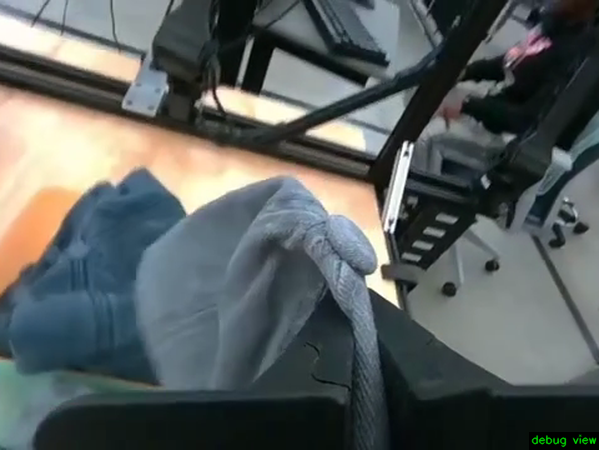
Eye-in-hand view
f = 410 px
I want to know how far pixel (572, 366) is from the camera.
6.2ft
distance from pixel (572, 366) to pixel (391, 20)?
5.9ft
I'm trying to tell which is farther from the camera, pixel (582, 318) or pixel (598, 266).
pixel (598, 266)
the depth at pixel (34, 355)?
1.0ft
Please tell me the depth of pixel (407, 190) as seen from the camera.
2.5ft
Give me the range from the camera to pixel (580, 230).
9.2ft
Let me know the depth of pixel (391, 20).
3.9ft
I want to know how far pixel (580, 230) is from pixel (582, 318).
3.0ft
